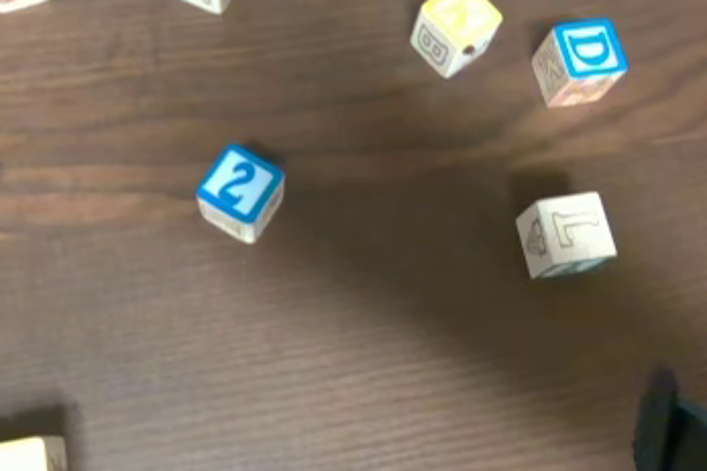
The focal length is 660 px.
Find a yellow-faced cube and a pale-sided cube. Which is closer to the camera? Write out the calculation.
Yellow-faced cube: pixel (459, 19), depth: about 32.4 cm
Pale-sided cube: pixel (569, 243), depth: about 29.0 cm
Compare the depths: 29.0 < 32.4
Answer: pale-sided cube
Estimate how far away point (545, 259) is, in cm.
29.9
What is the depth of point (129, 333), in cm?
30.2
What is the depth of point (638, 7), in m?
0.367
